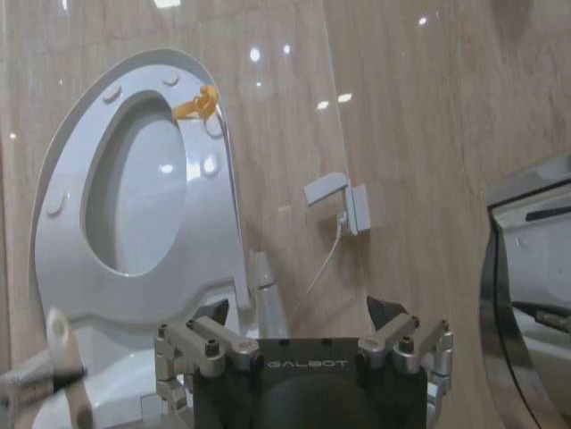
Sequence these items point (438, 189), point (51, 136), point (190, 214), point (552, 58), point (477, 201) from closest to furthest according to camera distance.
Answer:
point (552, 58) < point (477, 201) < point (438, 189) < point (190, 214) < point (51, 136)

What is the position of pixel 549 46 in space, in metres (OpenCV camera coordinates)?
(0.194, -0.095, 0.215)

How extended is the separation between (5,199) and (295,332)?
3.043 ft

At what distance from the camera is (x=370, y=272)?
0.76 meters

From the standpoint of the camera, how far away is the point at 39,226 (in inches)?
20.89

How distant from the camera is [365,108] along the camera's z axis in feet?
2.15

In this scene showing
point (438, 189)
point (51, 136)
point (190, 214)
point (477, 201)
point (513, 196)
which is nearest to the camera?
point (513, 196)

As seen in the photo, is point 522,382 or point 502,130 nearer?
point 522,382

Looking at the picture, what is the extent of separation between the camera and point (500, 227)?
15.7 cm

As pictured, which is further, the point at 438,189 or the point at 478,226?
the point at 438,189

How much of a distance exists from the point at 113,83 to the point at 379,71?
1.866ft

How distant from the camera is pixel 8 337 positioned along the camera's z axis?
815 mm

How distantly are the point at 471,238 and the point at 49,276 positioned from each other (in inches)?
25.79

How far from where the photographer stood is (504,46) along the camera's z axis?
254 millimetres

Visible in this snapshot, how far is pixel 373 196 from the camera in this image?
670 mm

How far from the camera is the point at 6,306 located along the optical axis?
825 millimetres

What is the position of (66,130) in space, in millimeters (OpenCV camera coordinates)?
(-475, -138, 613)

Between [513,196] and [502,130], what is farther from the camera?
[502,130]

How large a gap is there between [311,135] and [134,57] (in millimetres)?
502

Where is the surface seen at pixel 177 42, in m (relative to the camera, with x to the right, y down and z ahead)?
(-0.358, -0.422, 0.932)

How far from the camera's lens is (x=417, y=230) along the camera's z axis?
1.505 feet

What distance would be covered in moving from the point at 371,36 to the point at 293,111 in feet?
1.27

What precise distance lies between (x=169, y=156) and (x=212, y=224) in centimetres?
19.5
